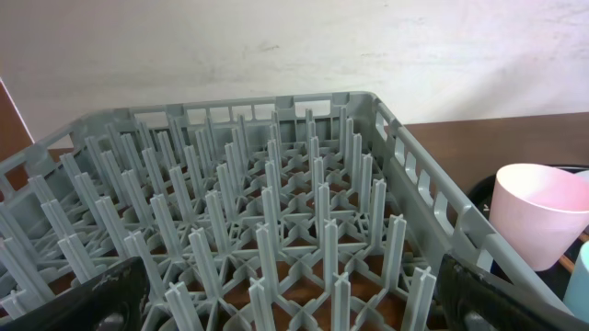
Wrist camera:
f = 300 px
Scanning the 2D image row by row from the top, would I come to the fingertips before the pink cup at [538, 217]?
No
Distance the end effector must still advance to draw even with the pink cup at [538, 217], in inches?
5.2 in
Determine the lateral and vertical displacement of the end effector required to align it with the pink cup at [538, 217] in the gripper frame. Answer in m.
Right by 0.203 m and down by 0.074 m
